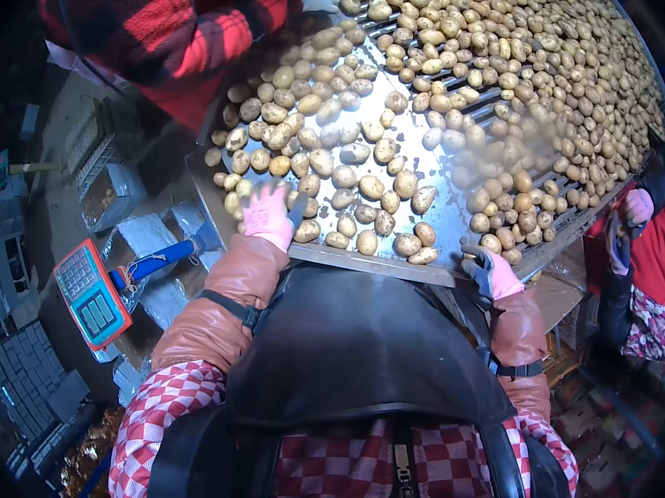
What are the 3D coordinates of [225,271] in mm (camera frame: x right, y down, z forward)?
(-168, 35, 375)

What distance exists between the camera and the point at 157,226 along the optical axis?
100.6 cm

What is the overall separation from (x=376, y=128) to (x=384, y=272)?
291 millimetres

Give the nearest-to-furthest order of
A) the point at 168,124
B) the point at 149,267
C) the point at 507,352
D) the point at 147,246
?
the point at 507,352
the point at 149,267
the point at 147,246
the point at 168,124

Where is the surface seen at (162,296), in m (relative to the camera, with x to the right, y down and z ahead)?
(-0.822, 0.229, 1.018)

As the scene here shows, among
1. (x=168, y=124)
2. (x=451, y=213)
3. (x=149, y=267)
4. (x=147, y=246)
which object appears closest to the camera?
(x=451, y=213)

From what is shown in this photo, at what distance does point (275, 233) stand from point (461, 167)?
0.418 meters

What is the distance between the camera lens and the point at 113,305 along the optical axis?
44.8 centimetres

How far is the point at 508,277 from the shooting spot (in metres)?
0.364

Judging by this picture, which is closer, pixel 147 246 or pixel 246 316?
pixel 246 316

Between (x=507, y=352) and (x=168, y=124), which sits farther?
(x=168, y=124)

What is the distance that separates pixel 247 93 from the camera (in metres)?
0.468

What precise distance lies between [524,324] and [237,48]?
1.936 feet

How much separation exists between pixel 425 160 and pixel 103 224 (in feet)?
6.540

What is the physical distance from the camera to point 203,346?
0.287 metres

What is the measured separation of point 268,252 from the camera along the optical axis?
40.1cm

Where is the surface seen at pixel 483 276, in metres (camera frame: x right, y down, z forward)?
(0.266, 0.048, 0.392)

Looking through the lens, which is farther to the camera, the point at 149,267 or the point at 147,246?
the point at 147,246

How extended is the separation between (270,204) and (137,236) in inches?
31.57

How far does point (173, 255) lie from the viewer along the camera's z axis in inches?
31.98

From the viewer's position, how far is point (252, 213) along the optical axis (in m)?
0.458

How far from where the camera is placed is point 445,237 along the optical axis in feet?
1.798

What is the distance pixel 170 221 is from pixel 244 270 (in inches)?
45.31
